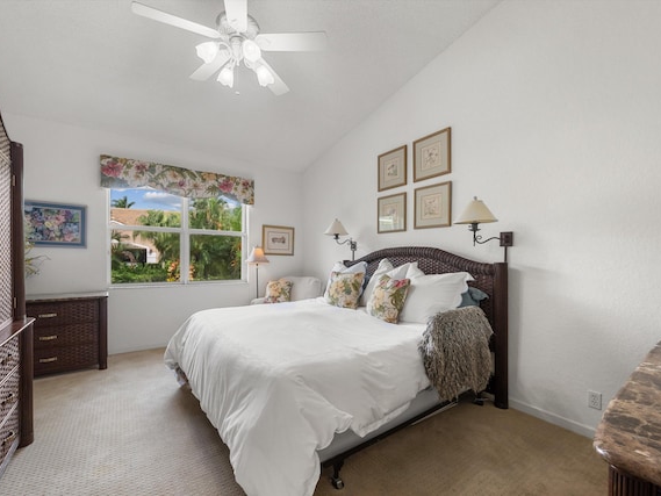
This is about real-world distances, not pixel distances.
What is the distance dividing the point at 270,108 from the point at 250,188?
4.05 feet

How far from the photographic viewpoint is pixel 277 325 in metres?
2.08

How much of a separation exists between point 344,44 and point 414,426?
3011 millimetres

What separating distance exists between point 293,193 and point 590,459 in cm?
414

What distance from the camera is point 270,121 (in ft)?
11.6

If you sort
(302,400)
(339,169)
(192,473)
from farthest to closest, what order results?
(339,169), (192,473), (302,400)

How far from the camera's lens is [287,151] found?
4200 mm

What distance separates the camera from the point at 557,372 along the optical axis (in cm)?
214

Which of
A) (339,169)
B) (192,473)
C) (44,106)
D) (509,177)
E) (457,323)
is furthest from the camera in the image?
(339,169)

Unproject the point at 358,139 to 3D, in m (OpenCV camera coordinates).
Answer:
(0.34, -1.33, 3.79)

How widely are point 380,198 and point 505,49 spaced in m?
1.65

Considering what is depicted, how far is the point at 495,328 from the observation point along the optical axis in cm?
236

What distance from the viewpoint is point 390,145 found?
336 centimetres

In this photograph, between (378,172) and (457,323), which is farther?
(378,172)

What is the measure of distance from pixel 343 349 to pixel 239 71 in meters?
2.61

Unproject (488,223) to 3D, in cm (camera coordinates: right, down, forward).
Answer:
(129, -20, 254)

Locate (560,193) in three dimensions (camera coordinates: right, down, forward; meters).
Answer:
(1.56, -0.37, 2.13)

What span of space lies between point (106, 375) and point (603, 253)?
4065mm

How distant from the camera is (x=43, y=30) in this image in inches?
85.4

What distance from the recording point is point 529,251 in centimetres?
230

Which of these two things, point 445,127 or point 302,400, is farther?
point 445,127

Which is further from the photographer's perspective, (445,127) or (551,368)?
(445,127)

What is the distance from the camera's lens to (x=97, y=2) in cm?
205
